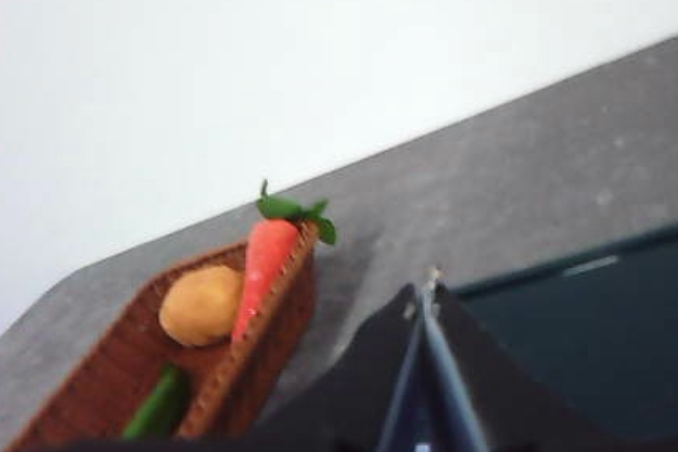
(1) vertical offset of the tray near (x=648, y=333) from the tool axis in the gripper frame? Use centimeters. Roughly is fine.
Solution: Down: 16 centimeters.
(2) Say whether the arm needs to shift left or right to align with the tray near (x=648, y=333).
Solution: Right.
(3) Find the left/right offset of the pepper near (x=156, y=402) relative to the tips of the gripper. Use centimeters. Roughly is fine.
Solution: Left: 19 centimeters.
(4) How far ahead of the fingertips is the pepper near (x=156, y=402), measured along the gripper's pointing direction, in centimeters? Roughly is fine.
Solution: ~31 centimeters.
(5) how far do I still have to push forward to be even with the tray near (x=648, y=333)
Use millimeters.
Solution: ~227 millimeters.
